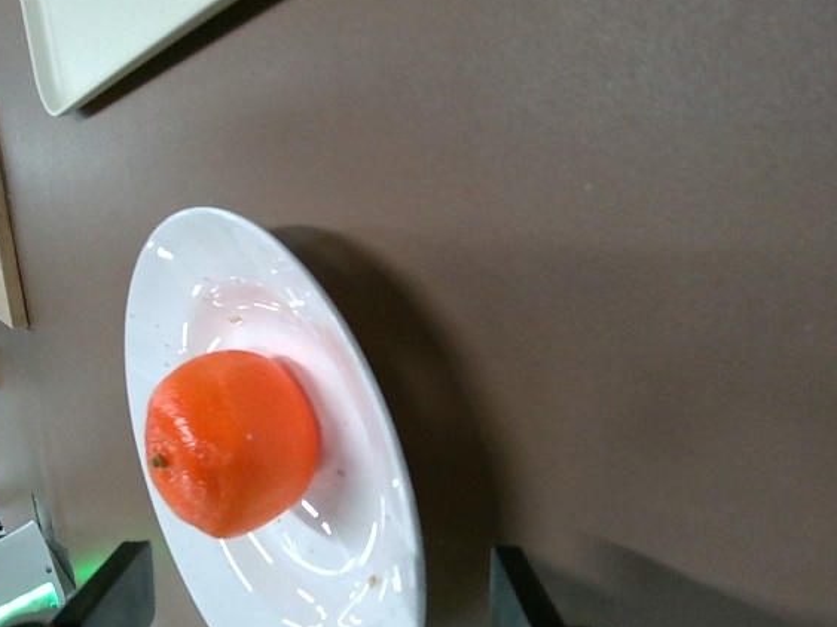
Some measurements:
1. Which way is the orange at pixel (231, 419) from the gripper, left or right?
Left
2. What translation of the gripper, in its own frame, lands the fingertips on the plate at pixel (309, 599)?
Left: 0.014 metres, then down: 0.070 metres, then forward: 0.098 metres
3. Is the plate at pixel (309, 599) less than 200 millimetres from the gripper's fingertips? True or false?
True
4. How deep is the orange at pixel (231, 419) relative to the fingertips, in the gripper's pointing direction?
0.055 metres
